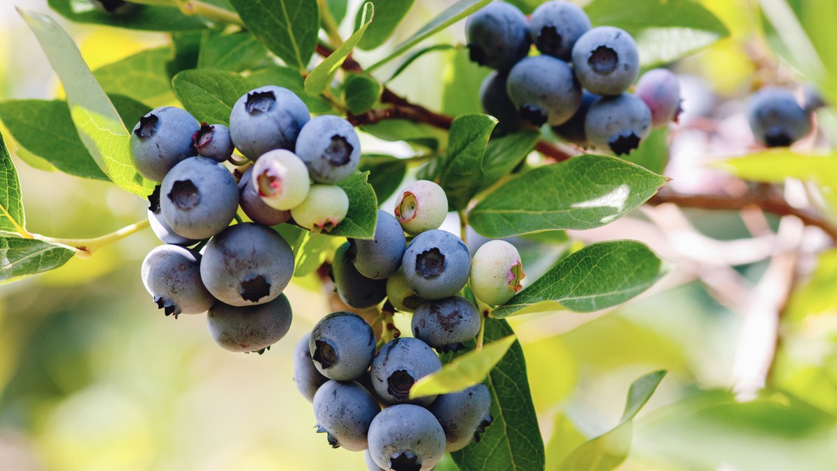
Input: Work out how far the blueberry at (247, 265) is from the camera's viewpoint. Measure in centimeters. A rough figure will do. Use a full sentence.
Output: The depth of the blueberry at (247, 265) is 18 cm.
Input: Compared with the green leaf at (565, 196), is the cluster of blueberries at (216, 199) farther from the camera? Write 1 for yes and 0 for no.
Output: 0
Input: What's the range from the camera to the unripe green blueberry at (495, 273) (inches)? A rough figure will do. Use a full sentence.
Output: The unripe green blueberry at (495, 273) appears at a camera distance of 8 in.
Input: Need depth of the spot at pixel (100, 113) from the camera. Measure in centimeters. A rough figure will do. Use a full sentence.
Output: From the viewpoint of this photo, the spot at pixel (100, 113) is 19 cm away.
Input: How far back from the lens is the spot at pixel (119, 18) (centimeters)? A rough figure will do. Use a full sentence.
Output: Looking through the camera, the spot at pixel (119, 18) is about 25 cm away.
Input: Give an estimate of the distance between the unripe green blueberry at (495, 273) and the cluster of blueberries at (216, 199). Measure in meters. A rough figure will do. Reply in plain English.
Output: Straight-line distance, the unripe green blueberry at (495, 273) to the cluster of blueberries at (216, 199): 0.05 m.
